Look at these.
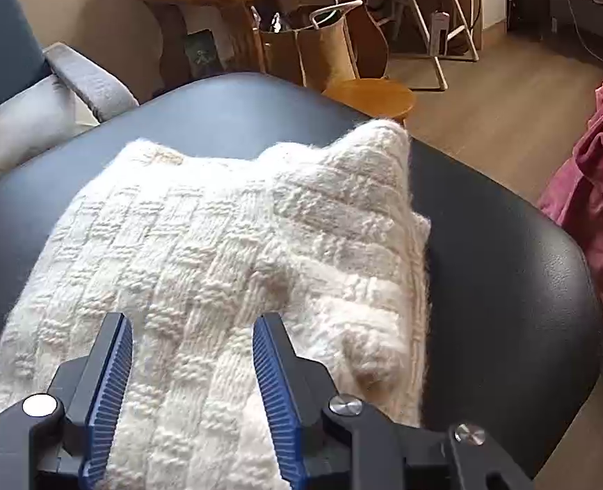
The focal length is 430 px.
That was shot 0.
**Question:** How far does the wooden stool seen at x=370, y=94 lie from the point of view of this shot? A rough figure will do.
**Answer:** ~107 cm.

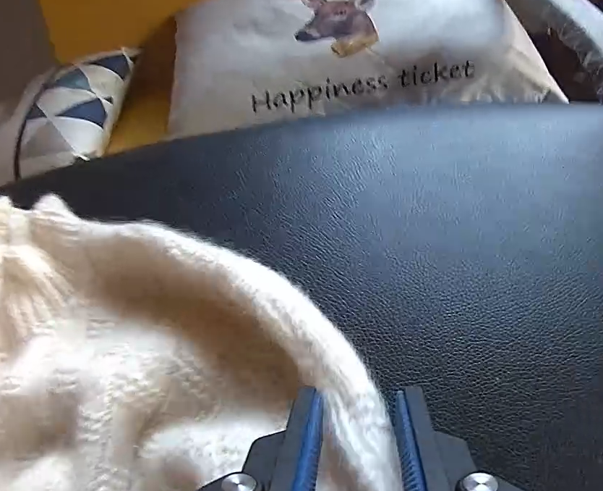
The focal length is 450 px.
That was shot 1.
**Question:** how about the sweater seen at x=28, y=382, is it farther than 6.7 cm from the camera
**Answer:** Yes.

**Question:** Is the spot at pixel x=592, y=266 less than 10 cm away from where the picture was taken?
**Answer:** No.

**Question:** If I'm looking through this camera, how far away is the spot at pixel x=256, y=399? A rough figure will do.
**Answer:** ~14 cm.

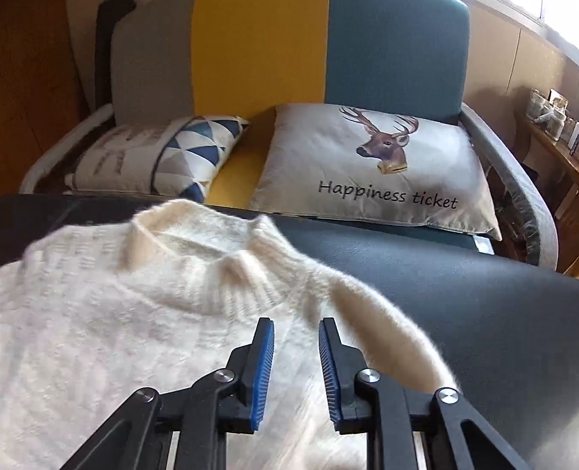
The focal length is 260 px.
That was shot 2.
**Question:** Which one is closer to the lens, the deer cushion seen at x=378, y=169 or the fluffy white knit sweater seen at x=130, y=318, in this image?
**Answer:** The fluffy white knit sweater.

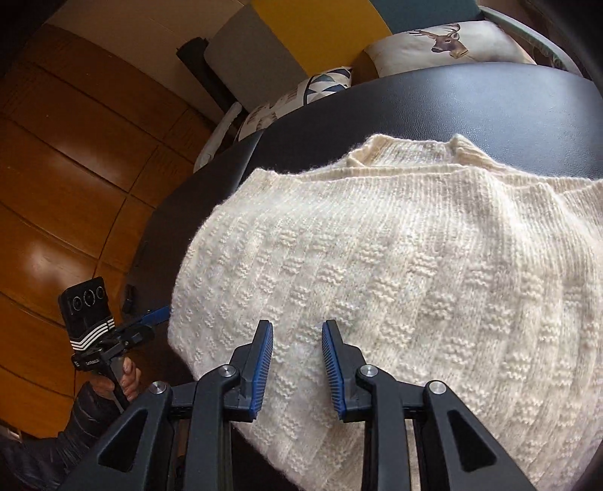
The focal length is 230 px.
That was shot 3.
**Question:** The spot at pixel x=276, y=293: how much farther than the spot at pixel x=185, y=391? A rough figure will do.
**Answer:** ~9 cm.

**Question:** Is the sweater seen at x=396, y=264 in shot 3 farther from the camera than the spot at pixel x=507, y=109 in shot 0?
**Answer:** No.

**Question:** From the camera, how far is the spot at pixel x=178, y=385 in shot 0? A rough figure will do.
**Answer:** ~16 cm.

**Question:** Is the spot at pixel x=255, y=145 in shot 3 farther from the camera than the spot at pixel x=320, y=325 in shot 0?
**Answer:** Yes.

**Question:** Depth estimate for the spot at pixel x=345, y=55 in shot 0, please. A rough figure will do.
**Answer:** ~112 cm.

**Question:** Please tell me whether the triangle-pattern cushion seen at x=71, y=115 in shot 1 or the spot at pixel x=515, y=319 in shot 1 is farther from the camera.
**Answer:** The triangle-pattern cushion seen at x=71, y=115 in shot 1.

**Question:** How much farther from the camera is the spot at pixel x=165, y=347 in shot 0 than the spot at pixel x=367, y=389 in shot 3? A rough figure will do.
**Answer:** 10 cm.

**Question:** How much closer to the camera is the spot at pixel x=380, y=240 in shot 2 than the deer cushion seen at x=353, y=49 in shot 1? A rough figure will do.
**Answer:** 28 cm.

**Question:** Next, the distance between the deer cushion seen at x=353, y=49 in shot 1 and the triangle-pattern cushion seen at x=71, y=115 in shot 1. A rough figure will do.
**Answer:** ~41 cm.

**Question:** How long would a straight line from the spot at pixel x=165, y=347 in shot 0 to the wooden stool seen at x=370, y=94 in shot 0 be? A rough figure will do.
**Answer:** ~103 cm.

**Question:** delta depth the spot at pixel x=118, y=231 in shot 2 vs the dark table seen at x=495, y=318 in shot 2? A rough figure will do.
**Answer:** ~5 cm.

